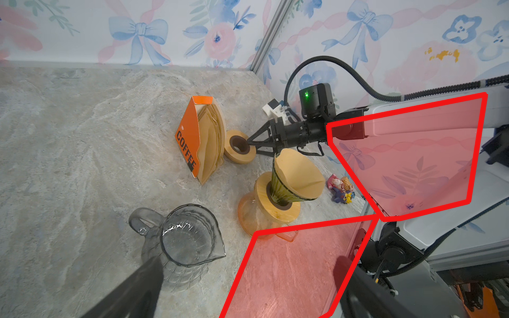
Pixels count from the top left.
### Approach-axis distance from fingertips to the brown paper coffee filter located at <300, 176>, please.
around 9.1 in

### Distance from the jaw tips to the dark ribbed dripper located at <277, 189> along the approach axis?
around 7.4 in

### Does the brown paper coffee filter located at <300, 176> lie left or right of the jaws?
right

